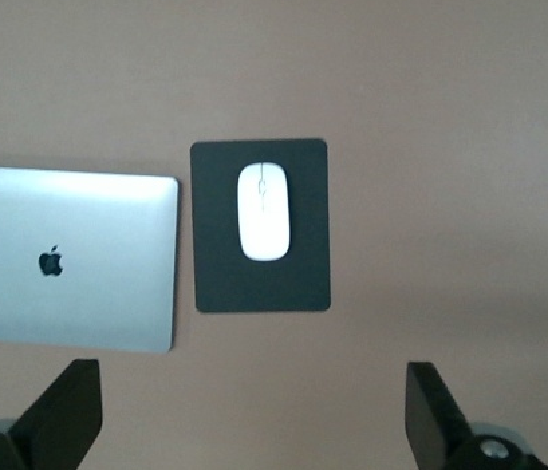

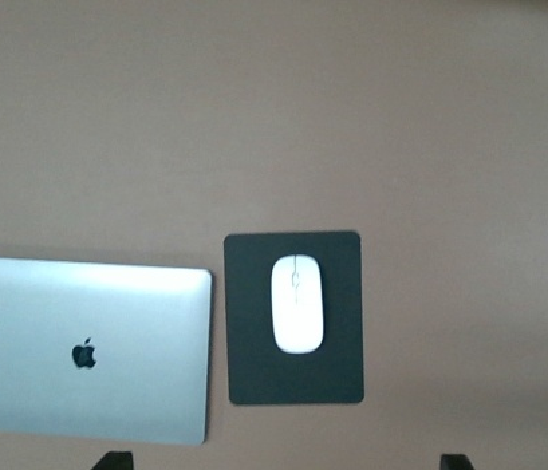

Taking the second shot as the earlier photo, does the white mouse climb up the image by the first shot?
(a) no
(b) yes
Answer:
b
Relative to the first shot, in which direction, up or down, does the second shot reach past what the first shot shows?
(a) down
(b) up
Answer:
b
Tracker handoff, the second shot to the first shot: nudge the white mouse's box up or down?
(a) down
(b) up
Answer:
b
